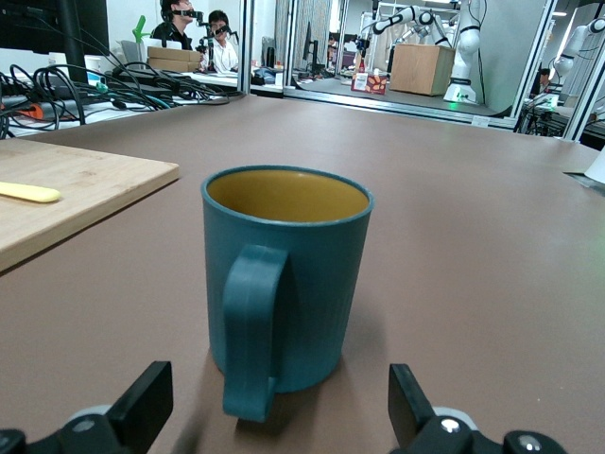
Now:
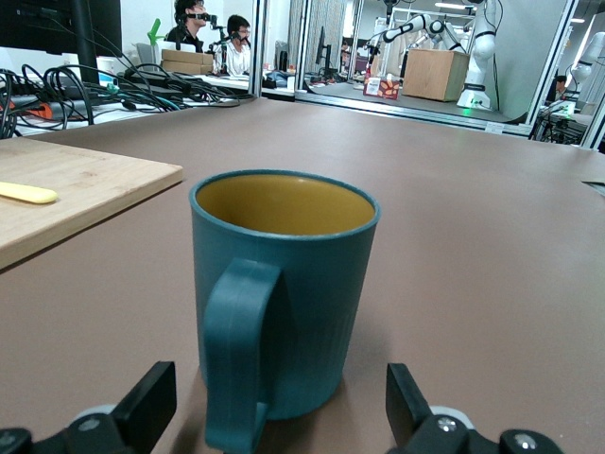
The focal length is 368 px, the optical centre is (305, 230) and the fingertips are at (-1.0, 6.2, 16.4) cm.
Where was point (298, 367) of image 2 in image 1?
[302, 343]
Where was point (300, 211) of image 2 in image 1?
[301, 201]
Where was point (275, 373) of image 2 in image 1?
[283, 349]
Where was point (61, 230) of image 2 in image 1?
[67, 227]
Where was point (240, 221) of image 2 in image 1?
[249, 211]
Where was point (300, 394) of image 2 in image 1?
[304, 369]
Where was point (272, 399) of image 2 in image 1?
[280, 373]
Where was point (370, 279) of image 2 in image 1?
[364, 265]
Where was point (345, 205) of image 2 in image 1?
[342, 196]
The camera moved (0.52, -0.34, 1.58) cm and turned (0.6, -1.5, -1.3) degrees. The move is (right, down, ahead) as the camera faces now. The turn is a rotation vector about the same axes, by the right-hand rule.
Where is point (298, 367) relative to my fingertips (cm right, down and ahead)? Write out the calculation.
Match in image 1: (302, 343)
Lens distortion: small
Without the rotation = (302, 343) rotated by (-0.6, 1.5, 1.3) degrees = (309, 347)
Disparity in y = 347 - 367 = -20 px
Pixels from centre = 347 - 230 = 117 px
Depth = (focal length * move down - pixels from centre * move ahead) / disparity = (368 * (-0.34) - 117 * 1.58) / (-20) = (-125.12 - 184.86) / (-20) = -309.98 / (-20) = 15.5 cm
Right of the camera = (x - centre x) * depth / focal length = (298 - 305) * 15.5 / 368 = -0.3 cm
Down from the camera = (y - centre y) * depth / focal length = (367 - 230) * 15.5 / 368 = 5.8 cm
Offset = (right, down, depth) - fingertips = (-0.3, 5.8, 15.5) - (-1.0, 6.2, 16.4) = (0.7, -0.4, -0.9) cm
Between the fingers? yes
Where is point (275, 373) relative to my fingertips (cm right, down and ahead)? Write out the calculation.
Match in image 1: (283, 349)
Lens distortion: small
Without the rotation = (283, 349) rotated by (-0.6, 1.5, 1.3) degrees = (290, 353)
Disparity in y = 353 - 373 = -20 px
Pixels from centre = 353 - 230 = 123 px
Depth = (focal length * move down - pixels from centre * move ahead) / disparity = (368 * (-0.34) - 123 * 1.58) / (-20) = (-125.12 - 194.34) / (-20) = -319.46 / (-20) = 16.0 cm
Right of the camera = (x - centre x) * depth / focal length = (275 - 305) * 16.0 / 368 = -1.3 cm
Down from the camera = (y - centre y) * depth / focal length = (373 - 230) * 16.0 / 368 = 6.2 cm
Offset = (right, down, depth) - fingertips = (-1.3, 6.2, 16.0) - (-1.0, 6.2, 16.4) = (-0.3, 0.0, -0.4) cm
Between the fingers? yes
